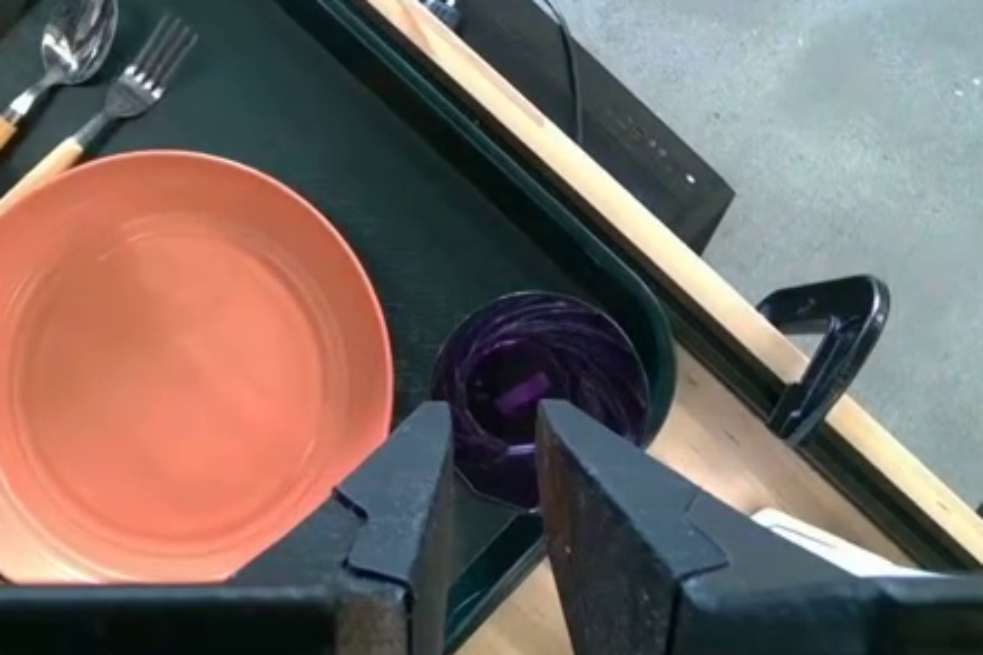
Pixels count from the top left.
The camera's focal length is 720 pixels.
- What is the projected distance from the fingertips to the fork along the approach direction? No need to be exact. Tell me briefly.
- Around 342 mm forward.
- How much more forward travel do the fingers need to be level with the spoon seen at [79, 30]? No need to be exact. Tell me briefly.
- That'd be 347 mm.
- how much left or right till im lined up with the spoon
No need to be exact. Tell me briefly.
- About 216 mm to the left, I think.
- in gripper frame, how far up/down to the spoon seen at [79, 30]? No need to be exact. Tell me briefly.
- It's 60 mm up in the gripper's frame.
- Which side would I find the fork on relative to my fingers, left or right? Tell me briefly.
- It's left for the fork.
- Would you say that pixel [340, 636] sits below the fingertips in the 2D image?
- Yes.
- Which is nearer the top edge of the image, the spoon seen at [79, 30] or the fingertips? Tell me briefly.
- The spoon seen at [79, 30] is closer to the top edge than the fingertips.
